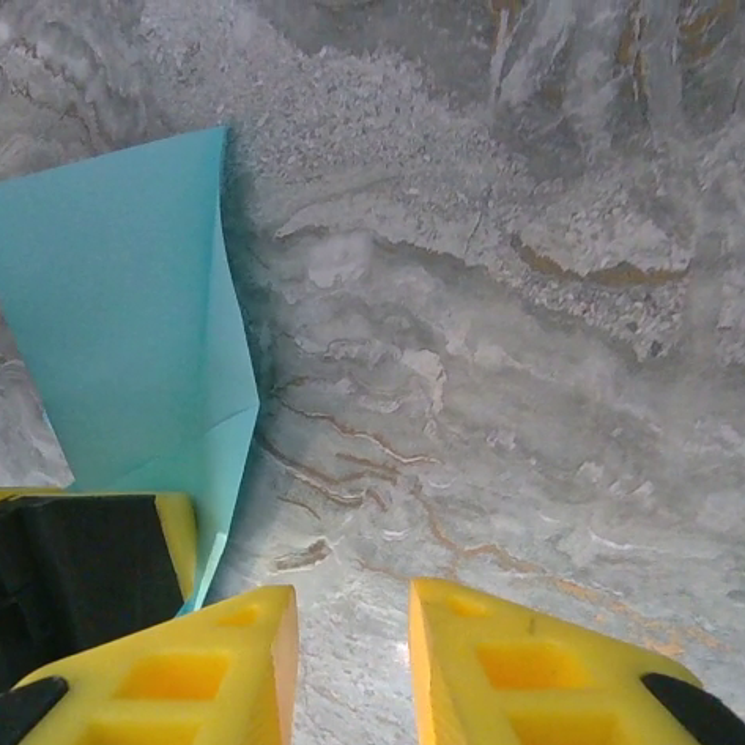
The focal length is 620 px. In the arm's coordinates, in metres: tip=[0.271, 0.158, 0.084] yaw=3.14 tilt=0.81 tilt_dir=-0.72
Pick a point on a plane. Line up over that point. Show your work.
Plane: at (107, 317)
Where the gripper would land: (534, 534)
Gap right in the image: about -0.137 m
Gap up in the image: about 0.065 m
Image right, in the arm's axes = (cos(yaw), sin(yaw)) = (cos(3.14), sin(3.14)) = (-1.000, 0.002)
Image up, in the arm's axes = (-sin(yaw), cos(yaw)) = (-0.002, -1.000)
Move = gap right * image right + gap up * image up = -0.137 * (-1.000, 0.002) + 0.065 * (-0.002, -1.000) = (0.137, -0.065) m
New position = tip + move = (0.271, 0.158) + (0.137, -0.065) = (0.408, 0.093) m
Length of the move = sqrt(0.137^2 + (-0.065)^2) = 0.152 m
Lined up to begin with (within 0.02 m)? 0.152 >= 0.02, so no
